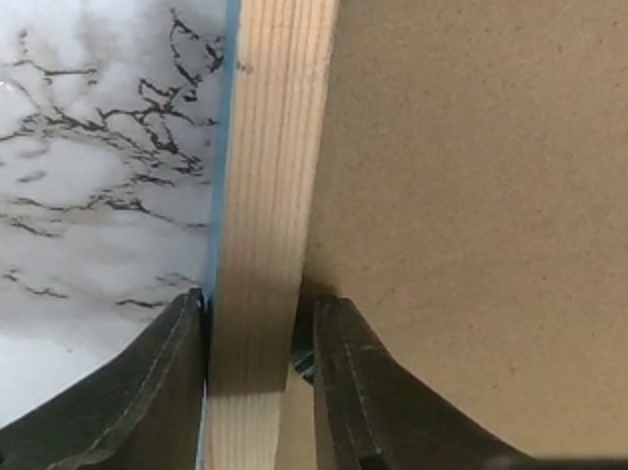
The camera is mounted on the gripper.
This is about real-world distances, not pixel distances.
The Euclidean distance from the spot at pixel (237,433) to the spot at pixel (547,429) measures 77 millimetres.
From the spot at pixel (573,385) to the spot at pixel (239,273) it is 87 millimetres.
As for the spot at pixel (573,385) and the spot at pixel (355,339), the farther away is the spot at pixel (573,385).
Looking at the spot at pixel (143,397) and the spot at pixel (547,429), the camera sits closer to the spot at pixel (143,397).
The image puts the spot at pixel (449,37) at a depth of 134 millimetres.
The range from the camera to the spot at pixel (239,273) is 140 millimetres.
Relative to the camera, the spot at pixel (237,433) sits at a depth of 157 millimetres.
